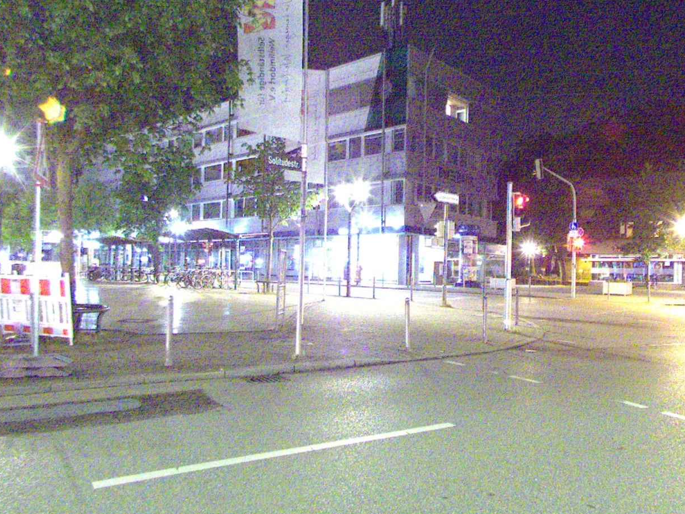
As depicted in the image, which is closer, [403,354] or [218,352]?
[218,352]

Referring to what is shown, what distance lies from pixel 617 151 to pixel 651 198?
79.7 ft

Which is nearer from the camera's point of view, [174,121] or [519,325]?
[174,121]

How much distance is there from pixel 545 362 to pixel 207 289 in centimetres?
1596

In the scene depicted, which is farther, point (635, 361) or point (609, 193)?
point (609, 193)

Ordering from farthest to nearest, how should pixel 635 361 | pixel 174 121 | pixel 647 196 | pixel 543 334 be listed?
pixel 647 196 > pixel 543 334 > pixel 174 121 > pixel 635 361

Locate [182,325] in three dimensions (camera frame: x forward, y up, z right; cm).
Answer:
(1129, -133, -325)

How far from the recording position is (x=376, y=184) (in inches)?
1594

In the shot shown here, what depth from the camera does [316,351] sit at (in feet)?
28.4

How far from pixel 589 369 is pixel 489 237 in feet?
131

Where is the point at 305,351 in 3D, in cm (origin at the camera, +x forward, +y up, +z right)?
(854, -139, -56)

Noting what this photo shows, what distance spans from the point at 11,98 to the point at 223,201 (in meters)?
44.8

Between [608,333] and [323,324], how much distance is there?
651 cm

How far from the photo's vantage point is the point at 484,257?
49088 mm

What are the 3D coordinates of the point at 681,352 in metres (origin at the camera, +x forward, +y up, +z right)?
(9.64, -1.61, 5.94)

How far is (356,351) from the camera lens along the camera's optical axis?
29.2ft

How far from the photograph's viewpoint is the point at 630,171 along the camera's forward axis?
51.5 meters

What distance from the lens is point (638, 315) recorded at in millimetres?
16927

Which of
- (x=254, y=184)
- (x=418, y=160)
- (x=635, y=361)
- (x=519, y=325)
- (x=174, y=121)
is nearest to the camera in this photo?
(x=635, y=361)

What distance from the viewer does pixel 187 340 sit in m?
9.16

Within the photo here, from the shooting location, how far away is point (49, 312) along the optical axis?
883cm

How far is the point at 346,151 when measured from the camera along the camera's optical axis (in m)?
42.1

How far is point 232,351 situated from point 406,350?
2.88 metres
